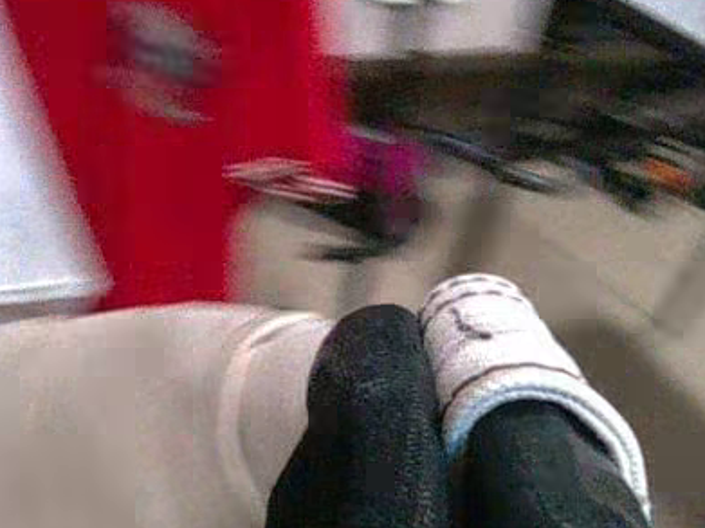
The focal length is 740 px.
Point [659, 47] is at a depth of 53.6 centimetres.
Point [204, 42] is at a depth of 52.8 centimetres.
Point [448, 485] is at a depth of 6.7 centimetres.
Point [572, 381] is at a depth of 7.0 centimetres.
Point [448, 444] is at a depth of 6.9 centimetres.
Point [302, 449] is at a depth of 7.0 centimetres.
